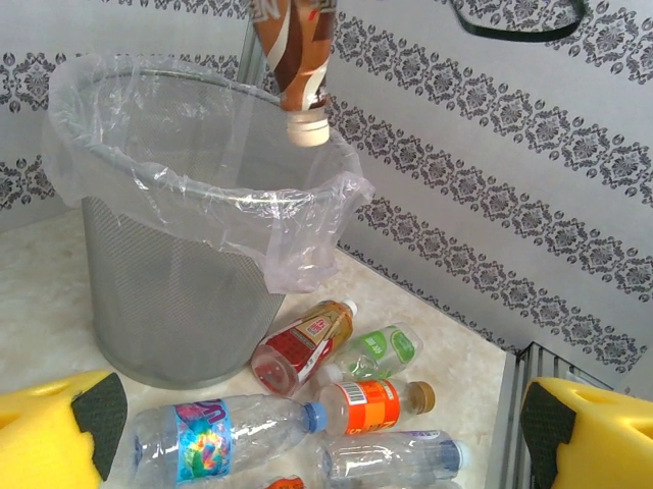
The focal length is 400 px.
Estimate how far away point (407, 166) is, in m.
0.736
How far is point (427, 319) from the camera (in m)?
0.701
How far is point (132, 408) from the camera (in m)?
0.421
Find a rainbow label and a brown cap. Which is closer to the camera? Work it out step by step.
Rainbow label: at (202, 422), depth ≈ 35.8 cm
Brown cap: at (422, 394), depth ≈ 51.0 cm
Comparison: 35.8 < 51.0
Closer to the camera: rainbow label
